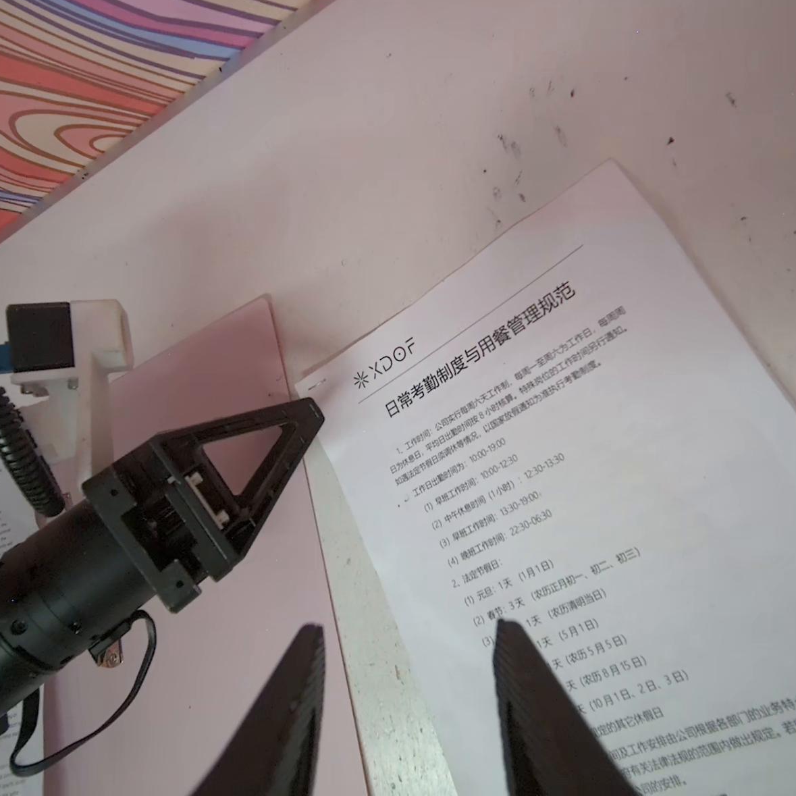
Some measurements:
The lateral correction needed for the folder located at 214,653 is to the left.
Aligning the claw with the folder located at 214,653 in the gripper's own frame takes 127 millimetres to the left and 202 millimetres down.
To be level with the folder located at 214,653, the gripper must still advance 141 millimetres.
